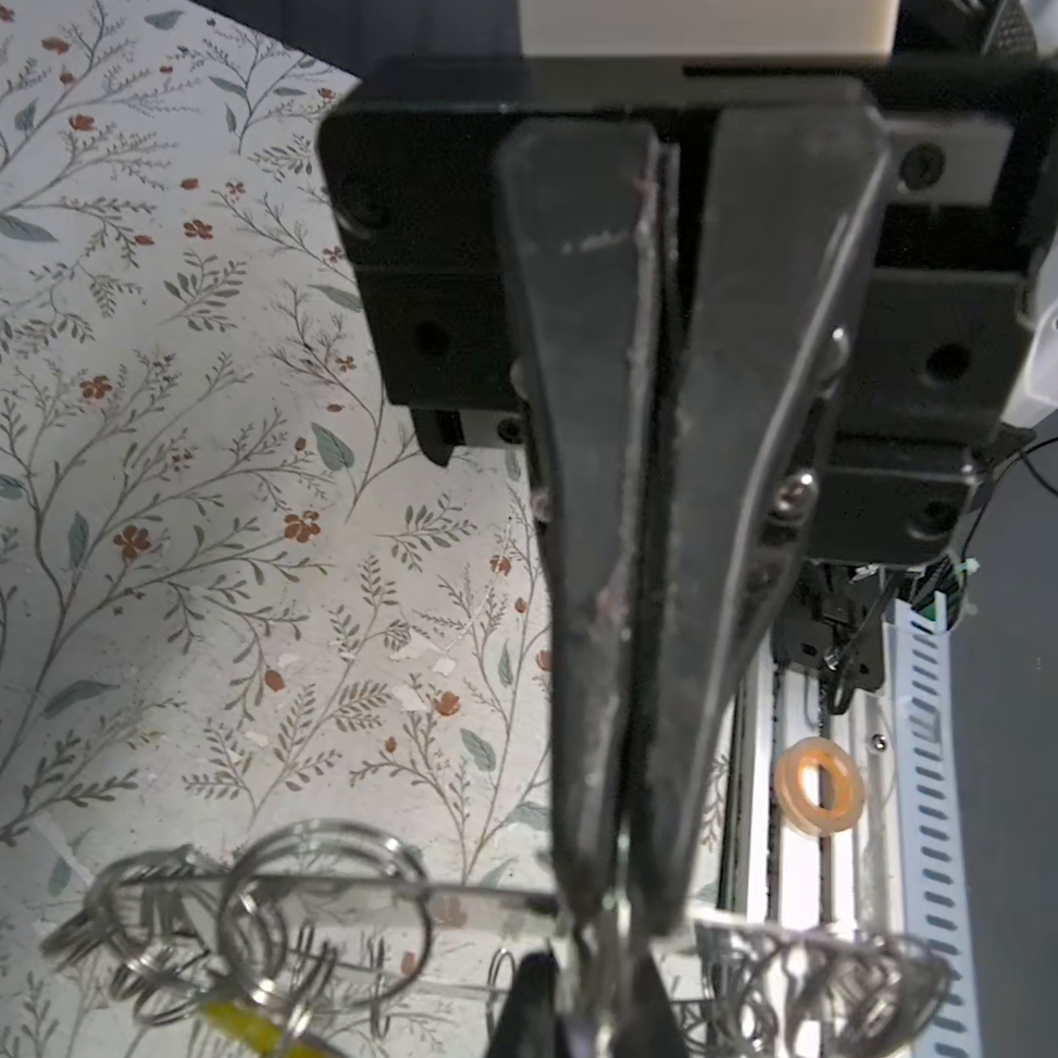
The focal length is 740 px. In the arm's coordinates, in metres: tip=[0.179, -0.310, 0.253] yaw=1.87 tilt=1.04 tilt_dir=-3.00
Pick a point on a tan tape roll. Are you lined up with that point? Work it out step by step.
Tan tape roll: pixel (810, 752)
Spot straight below the gripper: (417, 1043)
Offset right in the image ≈ 0.197 m
Offset up in the image ≈ 0.126 m
Image right, in the arm's axes = (cos(yaw), sin(yaw)) = (cos(1.87), sin(1.87)) = (-0.295, 0.956)
Image up, in the arm's axes = (-sin(yaw), cos(yaw)) = (-0.956, -0.295)
Move = offset right × image right + offset up × image up = 0.197 × (-0.295, 0.956) + 0.126 × (-0.956, -0.295) = (-0.179, 0.151) m
Target = tip + move = (0.179, -0.310) + (-0.179, 0.151) = (0.000, -0.159) m
Length of the move = √((-0.179)² + 0.151²) = 0.234 m
Lined up (within 0.02 m)? 0.234 ≥ 0.02, so no
